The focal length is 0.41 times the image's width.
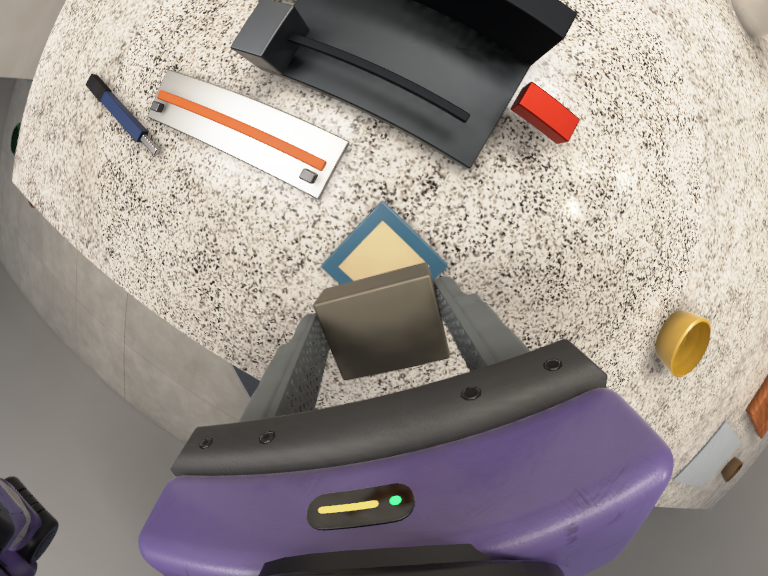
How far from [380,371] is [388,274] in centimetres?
6.0

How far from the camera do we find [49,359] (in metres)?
1.423

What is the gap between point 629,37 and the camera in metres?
0.219

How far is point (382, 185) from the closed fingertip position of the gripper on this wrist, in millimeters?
178

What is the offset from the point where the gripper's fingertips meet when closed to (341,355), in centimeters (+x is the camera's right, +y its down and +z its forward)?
(-2.3, 2.6, 0.1)

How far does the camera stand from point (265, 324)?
0.375m

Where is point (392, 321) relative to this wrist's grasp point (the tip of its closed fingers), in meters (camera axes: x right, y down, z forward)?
(0.007, 0.003, -0.008)

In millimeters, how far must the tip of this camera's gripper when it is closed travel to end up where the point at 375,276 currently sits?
24

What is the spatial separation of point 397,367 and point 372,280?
0.182ft

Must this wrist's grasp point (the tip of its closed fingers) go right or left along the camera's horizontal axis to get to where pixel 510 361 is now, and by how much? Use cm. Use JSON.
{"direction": "right", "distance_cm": 3.4}

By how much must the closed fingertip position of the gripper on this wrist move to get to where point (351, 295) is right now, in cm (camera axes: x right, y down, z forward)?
(-1.6, -1.1, -1.2)

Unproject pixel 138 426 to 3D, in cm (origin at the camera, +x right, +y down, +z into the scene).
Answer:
(-182.8, 103.1, 164.7)

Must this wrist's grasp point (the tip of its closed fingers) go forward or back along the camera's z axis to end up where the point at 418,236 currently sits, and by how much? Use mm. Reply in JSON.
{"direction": "forward", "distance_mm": 137}

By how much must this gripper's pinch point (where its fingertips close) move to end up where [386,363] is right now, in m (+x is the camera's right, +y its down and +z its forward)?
(0.004, 0.030, 0.001)

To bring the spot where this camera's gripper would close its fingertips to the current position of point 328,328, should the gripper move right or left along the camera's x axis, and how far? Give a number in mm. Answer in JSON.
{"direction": "left", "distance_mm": 30}

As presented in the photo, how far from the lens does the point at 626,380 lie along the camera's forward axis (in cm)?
38.0

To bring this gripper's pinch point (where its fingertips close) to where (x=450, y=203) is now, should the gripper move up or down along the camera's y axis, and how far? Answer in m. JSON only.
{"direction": "up", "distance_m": 0.105}

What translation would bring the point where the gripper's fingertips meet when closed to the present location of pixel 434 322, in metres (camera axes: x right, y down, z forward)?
(0.031, 0.004, -0.009)

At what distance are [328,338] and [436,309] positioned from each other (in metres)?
0.066

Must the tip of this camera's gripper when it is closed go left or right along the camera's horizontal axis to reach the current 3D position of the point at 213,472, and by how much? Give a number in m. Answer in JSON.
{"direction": "left", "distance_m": 0.039}
